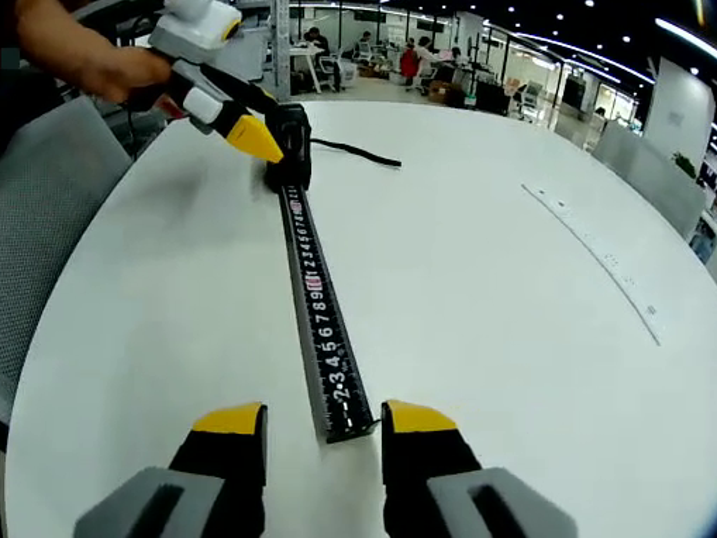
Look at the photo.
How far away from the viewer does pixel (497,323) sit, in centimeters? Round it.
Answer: About 20 centimeters from the camera.
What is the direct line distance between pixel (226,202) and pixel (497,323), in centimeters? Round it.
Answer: ~28 centimeters
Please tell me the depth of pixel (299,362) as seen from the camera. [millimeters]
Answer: Somewhere near 167 millimeters.
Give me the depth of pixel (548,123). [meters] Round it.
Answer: I'd say 3.95 meters.
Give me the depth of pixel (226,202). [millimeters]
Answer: That's 283 millimeters.
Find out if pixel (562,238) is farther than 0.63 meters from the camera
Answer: No.
